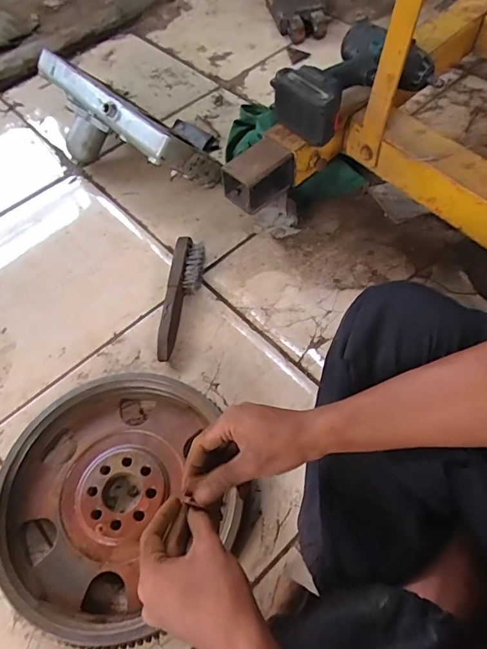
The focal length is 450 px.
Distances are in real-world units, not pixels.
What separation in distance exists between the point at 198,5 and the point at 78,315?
99.7 centimetres

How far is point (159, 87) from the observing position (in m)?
1.080

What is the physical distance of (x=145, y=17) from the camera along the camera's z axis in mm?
1212

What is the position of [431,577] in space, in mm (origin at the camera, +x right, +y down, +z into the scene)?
(177, 239, 423)

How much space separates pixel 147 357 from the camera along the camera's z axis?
2.317 feet

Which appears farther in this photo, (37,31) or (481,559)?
(37,31)

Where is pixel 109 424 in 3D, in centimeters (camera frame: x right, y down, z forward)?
(-19.0, 14.2, 63.6)

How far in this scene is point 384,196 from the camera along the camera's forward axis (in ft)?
2.796

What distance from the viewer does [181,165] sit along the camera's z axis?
0.791 metres

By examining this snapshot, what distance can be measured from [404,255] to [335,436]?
1.582ft

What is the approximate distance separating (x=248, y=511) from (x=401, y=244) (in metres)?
0.523

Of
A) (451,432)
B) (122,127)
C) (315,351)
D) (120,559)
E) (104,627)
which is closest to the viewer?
(451,432)

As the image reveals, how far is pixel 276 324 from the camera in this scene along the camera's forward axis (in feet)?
2.400

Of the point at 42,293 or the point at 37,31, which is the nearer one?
the point at 42,293

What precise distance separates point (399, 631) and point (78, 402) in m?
0.462

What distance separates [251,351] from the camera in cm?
70.0

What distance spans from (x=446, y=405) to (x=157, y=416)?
1.275 feet

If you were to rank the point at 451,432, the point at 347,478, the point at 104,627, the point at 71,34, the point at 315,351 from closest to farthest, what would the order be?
1. the point at 451,432
2. the point at 347,478
3. the point at 104,627
4. the point at 315,351
5. the point at 71,34

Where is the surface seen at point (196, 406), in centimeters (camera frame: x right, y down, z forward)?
(-6.4, 11.2, 61.4)

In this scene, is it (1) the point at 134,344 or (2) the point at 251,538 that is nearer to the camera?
(2) the point at 251,538

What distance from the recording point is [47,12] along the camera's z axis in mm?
1226

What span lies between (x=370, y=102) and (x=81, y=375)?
60.3cm

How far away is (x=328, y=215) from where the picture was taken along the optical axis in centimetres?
83.6
